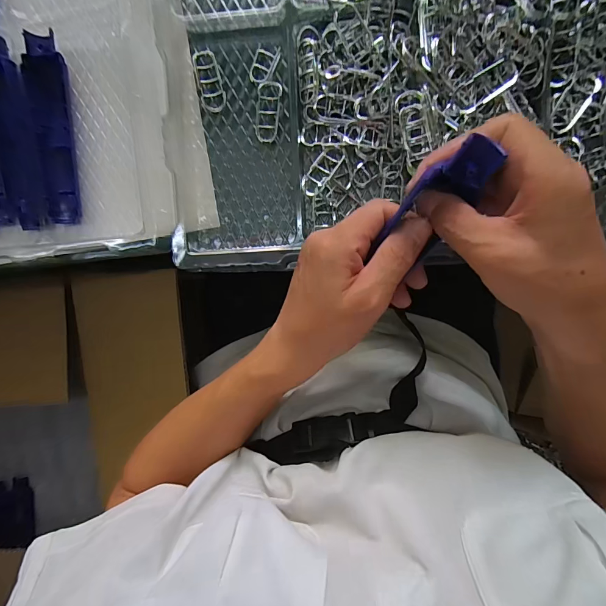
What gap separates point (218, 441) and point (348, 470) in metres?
0.12

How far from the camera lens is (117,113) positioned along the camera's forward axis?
0.34 meters

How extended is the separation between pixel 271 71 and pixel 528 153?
0.796 feet

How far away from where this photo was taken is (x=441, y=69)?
0.28 meters

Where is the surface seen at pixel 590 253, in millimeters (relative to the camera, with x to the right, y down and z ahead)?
(149, -25, 180)

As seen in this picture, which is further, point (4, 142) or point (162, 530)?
point (4, 142)

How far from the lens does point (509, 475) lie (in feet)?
0.79

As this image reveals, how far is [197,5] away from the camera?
323 mm

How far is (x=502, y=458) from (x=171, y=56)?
1.419ft

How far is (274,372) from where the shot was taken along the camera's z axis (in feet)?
0.85

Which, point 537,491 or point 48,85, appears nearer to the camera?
point 537,491

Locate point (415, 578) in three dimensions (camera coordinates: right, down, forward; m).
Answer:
(0.069, 0.168, 0.212)

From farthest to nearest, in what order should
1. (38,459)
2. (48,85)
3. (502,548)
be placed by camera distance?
(38,459), (48,85), (502,548)

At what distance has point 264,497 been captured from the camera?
258 mm

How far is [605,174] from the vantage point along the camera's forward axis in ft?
0.98

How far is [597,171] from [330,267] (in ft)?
0.87

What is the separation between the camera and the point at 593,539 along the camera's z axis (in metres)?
0.19

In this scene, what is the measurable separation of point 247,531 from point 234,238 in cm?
24.2

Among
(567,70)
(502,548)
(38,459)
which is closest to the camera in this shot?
(502,548)

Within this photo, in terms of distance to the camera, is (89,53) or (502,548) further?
(89,53)

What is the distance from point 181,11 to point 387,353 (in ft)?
1.27

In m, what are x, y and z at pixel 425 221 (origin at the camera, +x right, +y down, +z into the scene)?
(0.079, -0.053, 0.226)

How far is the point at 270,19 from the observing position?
12.50 inches
